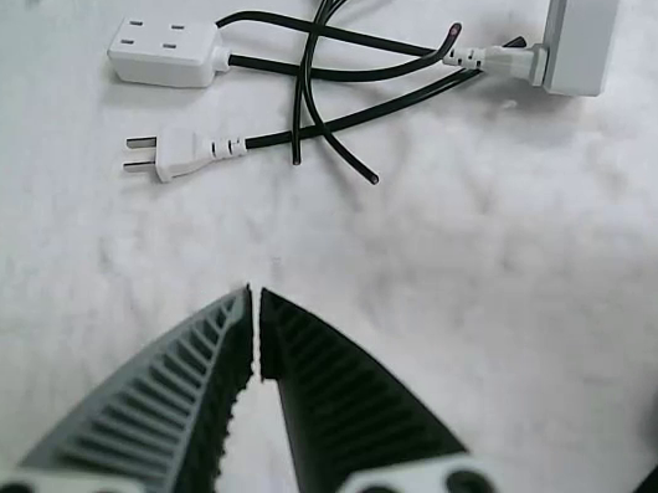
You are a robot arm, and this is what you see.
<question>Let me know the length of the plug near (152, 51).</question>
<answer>It comes to about 5.5 cm.</answer>
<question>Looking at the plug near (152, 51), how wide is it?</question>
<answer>Around 3.0 cm across.</answer>
